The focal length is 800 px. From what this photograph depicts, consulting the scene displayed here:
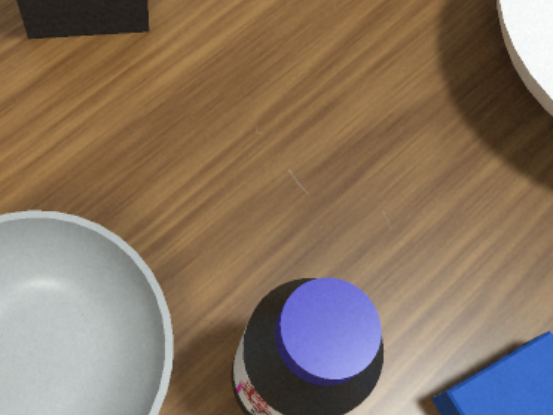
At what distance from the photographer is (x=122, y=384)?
0.316 m

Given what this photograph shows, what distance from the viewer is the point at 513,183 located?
0.376 meters

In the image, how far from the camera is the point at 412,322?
34.8 cm

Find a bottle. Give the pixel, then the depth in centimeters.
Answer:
(308, 356), 23.9 centimeters

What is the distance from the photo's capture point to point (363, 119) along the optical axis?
1.242 feet

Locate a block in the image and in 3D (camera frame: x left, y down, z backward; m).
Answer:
(512,397), at (-0.088, 0.071, -0.319)

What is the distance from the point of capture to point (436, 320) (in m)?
0.349

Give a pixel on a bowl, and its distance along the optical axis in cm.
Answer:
(27, 356), 31.9 cm

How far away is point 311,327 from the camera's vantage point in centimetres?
24.2
